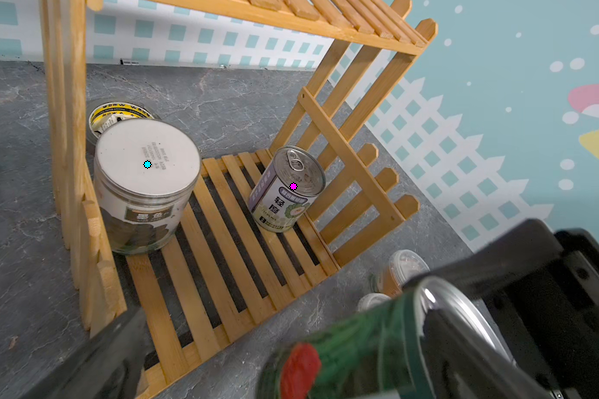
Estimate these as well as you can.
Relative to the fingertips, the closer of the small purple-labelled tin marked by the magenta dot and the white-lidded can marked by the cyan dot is the white-lidded can.
